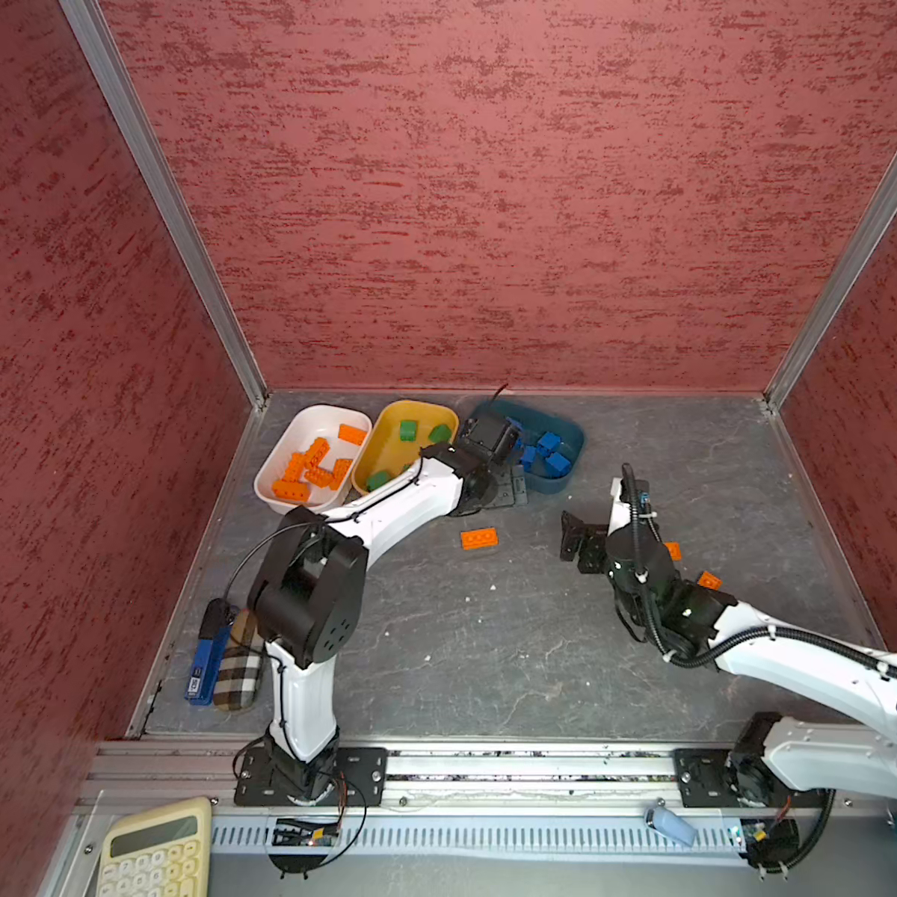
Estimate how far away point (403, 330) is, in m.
1.140
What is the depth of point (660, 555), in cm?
60.8
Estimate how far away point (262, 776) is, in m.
0.757
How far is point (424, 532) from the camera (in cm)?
101.5
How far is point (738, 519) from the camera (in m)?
1.035
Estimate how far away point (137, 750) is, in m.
0.796
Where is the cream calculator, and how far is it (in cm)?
(161, 850), 69.0 cm
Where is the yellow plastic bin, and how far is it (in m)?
(396, 433), 1.162 m
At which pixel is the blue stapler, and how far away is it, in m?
(208, 657), 0.827 m
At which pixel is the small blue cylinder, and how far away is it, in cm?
(661, 818), 69.4 cm
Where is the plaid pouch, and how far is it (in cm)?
(239, 682), 80.3 cm
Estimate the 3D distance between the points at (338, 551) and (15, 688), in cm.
48.7
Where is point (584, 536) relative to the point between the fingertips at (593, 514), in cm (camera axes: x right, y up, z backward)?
-3.0, -1.9, 8.7
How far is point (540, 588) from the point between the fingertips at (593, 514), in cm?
19.2
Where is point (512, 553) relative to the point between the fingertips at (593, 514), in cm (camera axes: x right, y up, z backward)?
-12.1, -9.0, -15.0
